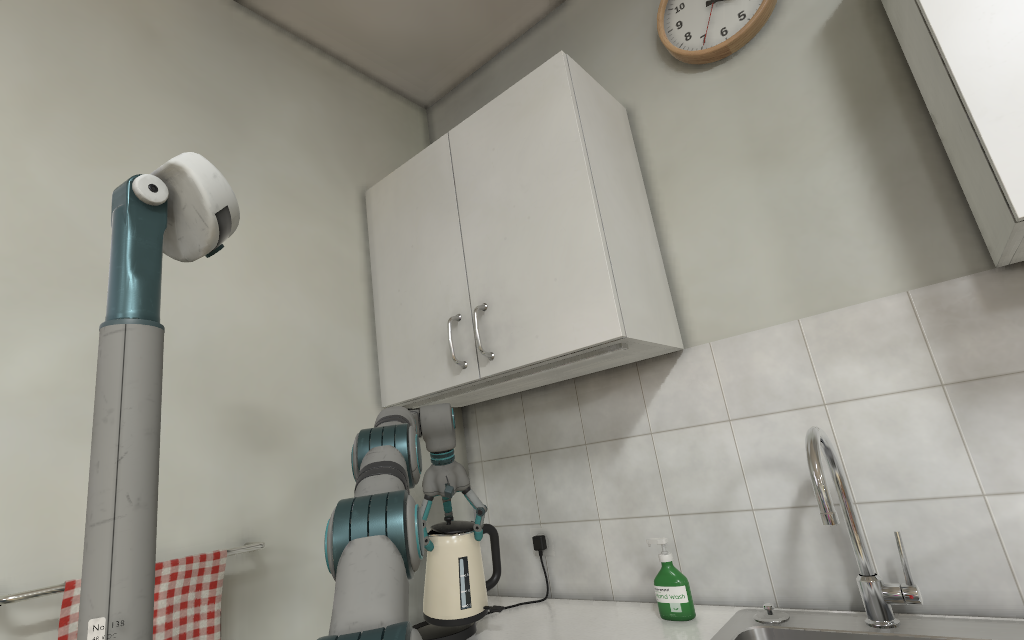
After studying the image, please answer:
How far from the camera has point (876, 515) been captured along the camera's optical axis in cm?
101.7

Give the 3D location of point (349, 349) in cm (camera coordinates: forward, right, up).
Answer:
(148.9, -46.9, -8.5)

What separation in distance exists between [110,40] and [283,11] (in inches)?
20.56

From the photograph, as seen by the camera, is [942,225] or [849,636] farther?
[942,225]

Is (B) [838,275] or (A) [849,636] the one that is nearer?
(A) [849,636]

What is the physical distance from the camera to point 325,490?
1313 mm

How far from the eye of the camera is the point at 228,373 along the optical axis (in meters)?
1.213

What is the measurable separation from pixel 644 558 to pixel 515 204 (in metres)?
0.945

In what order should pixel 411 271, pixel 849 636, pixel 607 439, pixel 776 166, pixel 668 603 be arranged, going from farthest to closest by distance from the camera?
pixel 411 271
pixel 607 439
pixel 776 166
pixel 668 603
pixel 849 636

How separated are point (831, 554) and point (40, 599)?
1463 mm

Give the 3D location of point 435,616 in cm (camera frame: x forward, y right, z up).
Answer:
(118.8, -17.6, -68.2)

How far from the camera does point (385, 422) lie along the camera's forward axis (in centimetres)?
90.3

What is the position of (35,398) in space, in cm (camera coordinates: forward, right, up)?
(94.1, -86.8, -14.3)

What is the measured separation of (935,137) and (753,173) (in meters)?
0.340

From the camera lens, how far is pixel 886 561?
999 mm

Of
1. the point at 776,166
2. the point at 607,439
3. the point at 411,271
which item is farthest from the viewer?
the point at 411,271

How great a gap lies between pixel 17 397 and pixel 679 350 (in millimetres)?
1365

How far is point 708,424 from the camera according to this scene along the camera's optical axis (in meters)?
1.242

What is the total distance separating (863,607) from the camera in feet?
3.324

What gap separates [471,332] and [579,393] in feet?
1.251

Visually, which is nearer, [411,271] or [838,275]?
[838,275]

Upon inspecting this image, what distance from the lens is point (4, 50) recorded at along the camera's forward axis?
1.055 metres

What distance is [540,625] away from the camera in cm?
123.3
